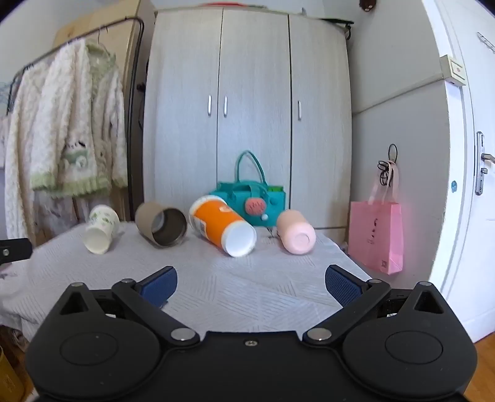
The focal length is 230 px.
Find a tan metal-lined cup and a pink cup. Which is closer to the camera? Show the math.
Tan metal-lined cup: pixel (161, 224), depth ≈ 44.3 cm
Pink cup: pixel (295, 232), depth ≈ 37.8 cm
Depths: 37.8 < 44.3
Closer to the camera: pink cup
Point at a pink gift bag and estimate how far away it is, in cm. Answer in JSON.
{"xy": [377, 235], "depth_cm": 79.6}
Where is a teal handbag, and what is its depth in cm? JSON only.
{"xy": [251, 201], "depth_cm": 86.0}
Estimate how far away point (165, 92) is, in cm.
91.1
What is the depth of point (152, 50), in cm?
83.6
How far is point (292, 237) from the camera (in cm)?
37.8
